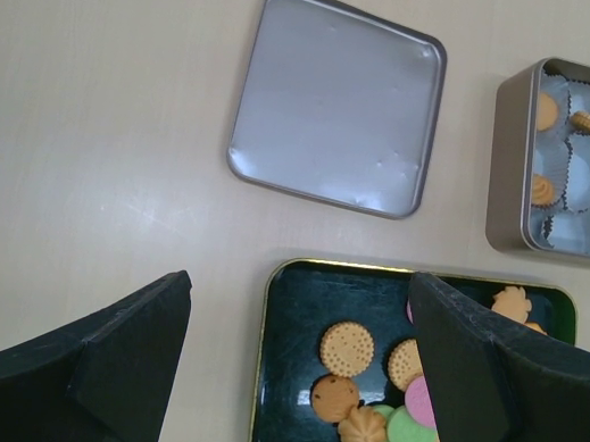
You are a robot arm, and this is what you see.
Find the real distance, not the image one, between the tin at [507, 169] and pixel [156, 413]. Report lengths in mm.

397 millimetres

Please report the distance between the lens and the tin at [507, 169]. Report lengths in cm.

41.7 centimetres

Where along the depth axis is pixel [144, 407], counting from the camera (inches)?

4.4 inches

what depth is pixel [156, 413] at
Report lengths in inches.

4.6 inches

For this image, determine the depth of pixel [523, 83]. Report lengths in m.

0.414 metres

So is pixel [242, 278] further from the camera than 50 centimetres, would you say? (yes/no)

no

